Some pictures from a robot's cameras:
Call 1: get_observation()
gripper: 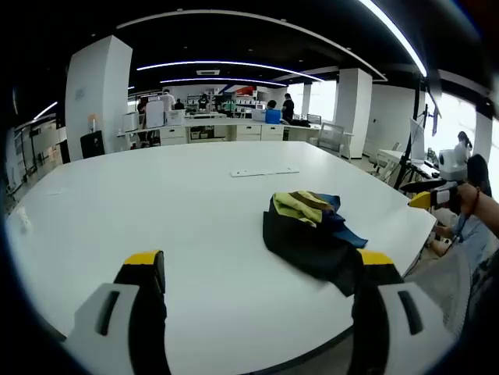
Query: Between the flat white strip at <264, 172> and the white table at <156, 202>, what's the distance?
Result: The distance is about 422 millimeters.
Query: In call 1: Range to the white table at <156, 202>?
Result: The white table at <156, 202> sits about 414 millimeters away.
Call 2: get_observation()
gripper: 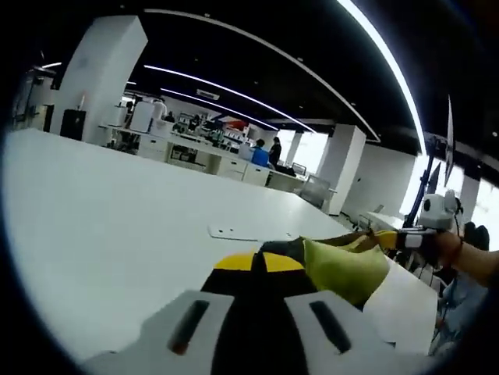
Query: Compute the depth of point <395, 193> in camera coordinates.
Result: Its depth is about 3414 millimeters.
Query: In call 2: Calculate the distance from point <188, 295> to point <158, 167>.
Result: They're about 798 millimeters apart.
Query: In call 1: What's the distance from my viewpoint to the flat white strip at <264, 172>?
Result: 663 millimeters or so.
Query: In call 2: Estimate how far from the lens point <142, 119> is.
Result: About 1573 millimeters from the camera.
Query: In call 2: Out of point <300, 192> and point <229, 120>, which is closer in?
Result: Going with point <300, 192>.
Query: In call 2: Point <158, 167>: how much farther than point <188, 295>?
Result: Point <158, 167> is 645 millimeters farther back.
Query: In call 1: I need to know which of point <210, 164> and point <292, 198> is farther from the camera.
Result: The farther one is point <210, 164>.
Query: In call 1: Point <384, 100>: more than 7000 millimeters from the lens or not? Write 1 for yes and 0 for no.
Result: 0
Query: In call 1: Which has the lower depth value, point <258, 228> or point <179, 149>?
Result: Point <258, 228>.
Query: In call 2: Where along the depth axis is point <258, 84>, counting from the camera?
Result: Estimated at 3783 millimeters.
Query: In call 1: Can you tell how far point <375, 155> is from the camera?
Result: 4111 millimeters, roughly.
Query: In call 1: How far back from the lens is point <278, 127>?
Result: That's 2588 millimeters.
